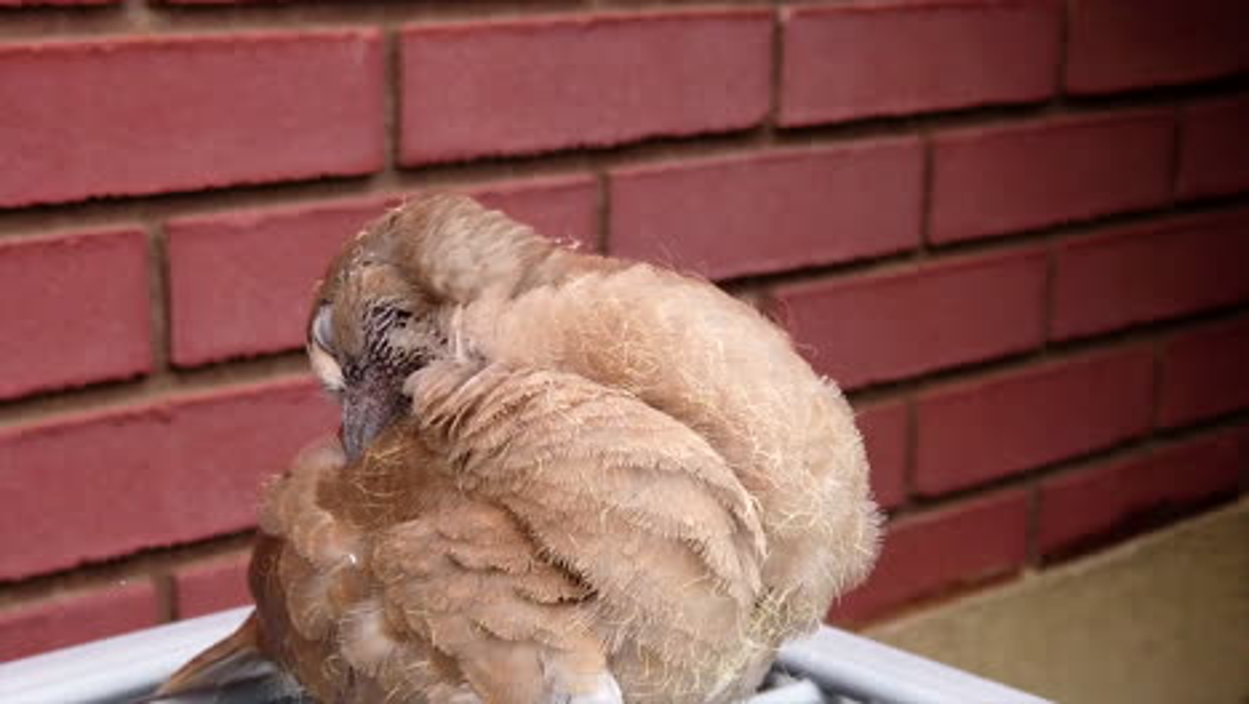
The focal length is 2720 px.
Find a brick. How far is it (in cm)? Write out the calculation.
Position in the image: (294, 252)
Endpoints: (172, 300), (593, 182)
Size in the image = √((593 - 172)² + (300 - 182)²) = 437 px
Actual size ≈ 20.0 cm
Depth = focal length · actual size / size in the image = 2720 · 20.0 / 437 = 124.5 cm
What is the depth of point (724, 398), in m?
0.872
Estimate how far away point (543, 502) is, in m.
0.849
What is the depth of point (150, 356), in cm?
121.8
